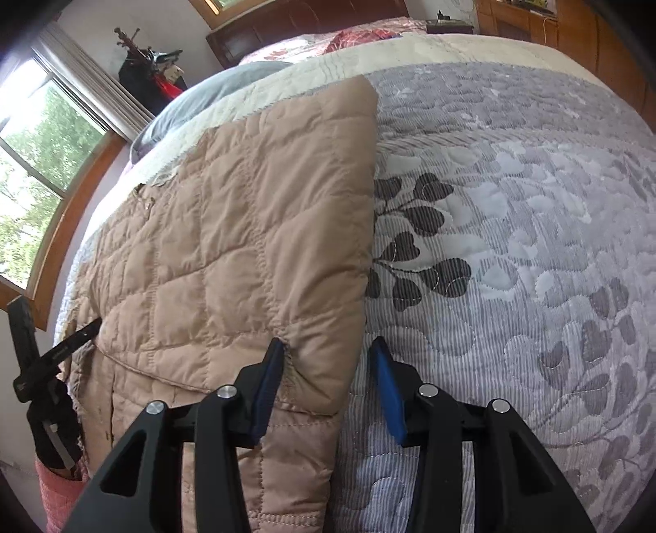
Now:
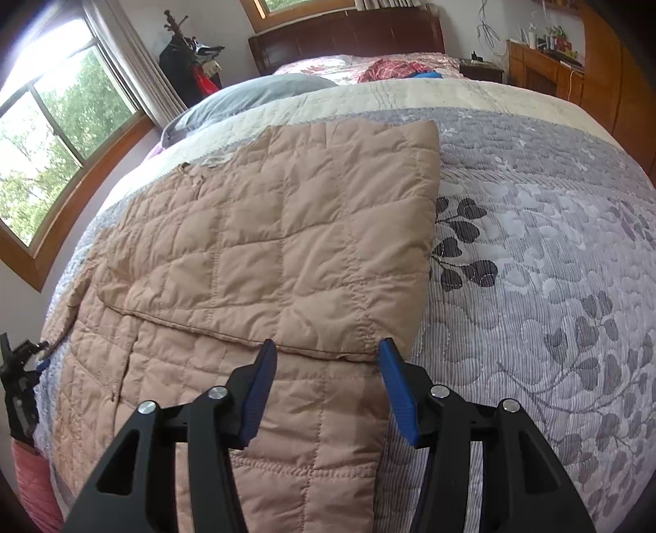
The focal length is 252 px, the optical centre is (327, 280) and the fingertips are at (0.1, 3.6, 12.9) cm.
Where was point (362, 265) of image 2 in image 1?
[279, 306]
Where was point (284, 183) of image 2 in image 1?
[199, 199]
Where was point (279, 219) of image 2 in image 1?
[198, 245]
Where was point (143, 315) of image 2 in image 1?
[111, 357]
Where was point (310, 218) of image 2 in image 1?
[223, 242]
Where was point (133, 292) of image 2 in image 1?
[101, 335]
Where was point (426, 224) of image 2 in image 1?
[347, 235]
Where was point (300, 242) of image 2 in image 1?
[217, 272]
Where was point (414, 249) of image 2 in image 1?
[330, 278]
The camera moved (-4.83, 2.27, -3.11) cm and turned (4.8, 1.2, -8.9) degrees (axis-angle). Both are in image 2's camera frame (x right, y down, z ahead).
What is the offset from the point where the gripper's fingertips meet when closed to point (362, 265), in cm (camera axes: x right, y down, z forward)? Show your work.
Match in image 1: (279, 306)
Lens distortion: small
Without the rotation = (279, 306) rotated by (-4.8, -1.2, 8.9) degrees = (268, 319)
Disparity in x = 268 − 362 = -94 px
Pixels from centre = 268 − 327 = -59 px
Depth = (focal length × move right − pixels from centre × move ahead) / disparity = (252 × (-4.83) − (-59) × (-3.11)) / (-94) = (-1217.16 − 183.49) / (-94) = -1400.65 / (-94) = 14.9 cm
Right of the camera = (x − centre x) × depth / focal length = (362 − 327) × 14.9 / 252 = 2.1 cm
Down from the camera = (y − centre y) × depth / focal length = (265 − 280) × 14.9 / 252 = -0.9 cm
Offset = (right, down, depth) − fingertips = (2.1, -0.9, 14.9) − (0.1, 3.6, 12.9) = (2.0, -4.5, 2.0) cm
Between the fingers? no
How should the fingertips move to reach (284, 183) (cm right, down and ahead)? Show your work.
Match in image 1: (199, 199)
Lens distortion: too large to triangulate
Depth by eye ≈ 20.9 cm
Right of the camera ≈ -3.8 cm
Down from the camera ≈ -8.5 cm
Offset = (right, down, depth) − fingertips = (-3.8, -8.5, 20.9) − (0.1, 3.6, 12.9) = (-3.9, -12.1, 8.0) cm
Between the fingers? no
